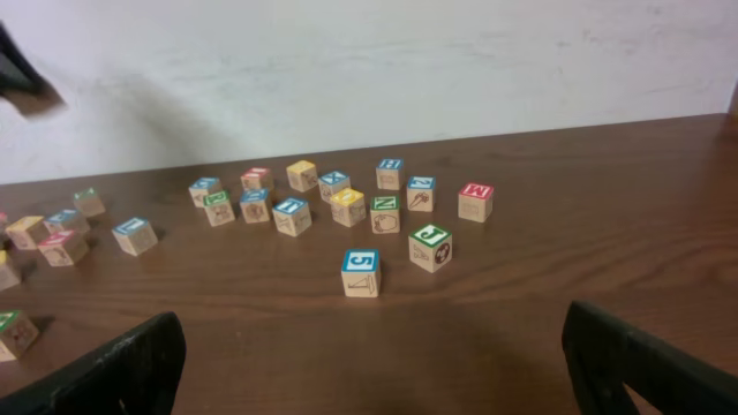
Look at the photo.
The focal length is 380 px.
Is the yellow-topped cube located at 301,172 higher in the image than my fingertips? yes
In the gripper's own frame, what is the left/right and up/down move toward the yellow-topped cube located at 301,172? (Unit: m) left by 0.087 / down by 0.095
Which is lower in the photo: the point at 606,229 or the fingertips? the fingertips
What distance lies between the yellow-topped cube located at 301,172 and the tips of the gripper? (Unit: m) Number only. 0.419
